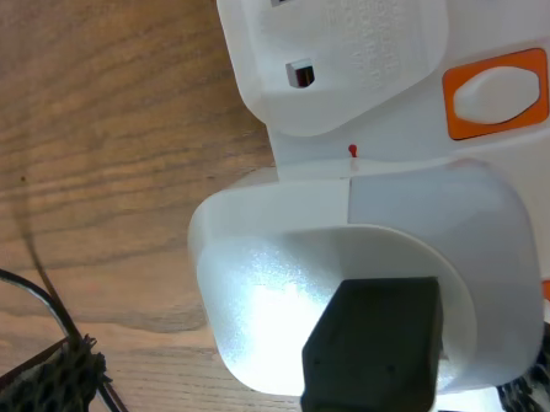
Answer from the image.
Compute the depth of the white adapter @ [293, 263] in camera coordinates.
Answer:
7.4 centimetres
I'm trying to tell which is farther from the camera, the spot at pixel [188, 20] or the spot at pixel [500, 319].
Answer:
The spot at pixel [188, 20]
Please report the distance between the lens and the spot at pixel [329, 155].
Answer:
9.7 centimetres
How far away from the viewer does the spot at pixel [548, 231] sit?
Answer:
9.1 centimetres
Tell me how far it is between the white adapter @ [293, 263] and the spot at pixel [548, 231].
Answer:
6.2 centimetres
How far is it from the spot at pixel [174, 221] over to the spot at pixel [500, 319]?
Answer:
11.9 centimetres
